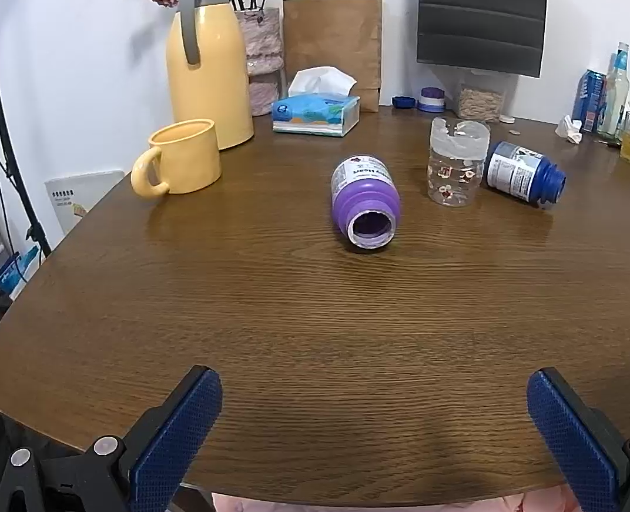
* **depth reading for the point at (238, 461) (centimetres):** 19
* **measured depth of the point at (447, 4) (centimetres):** 53
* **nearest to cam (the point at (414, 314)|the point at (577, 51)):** point at (414, 314)
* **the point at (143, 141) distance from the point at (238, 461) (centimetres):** 98
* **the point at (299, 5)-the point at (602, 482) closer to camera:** point at (602, 482)
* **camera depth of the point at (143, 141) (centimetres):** 93
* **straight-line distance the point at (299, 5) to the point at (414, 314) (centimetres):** 69
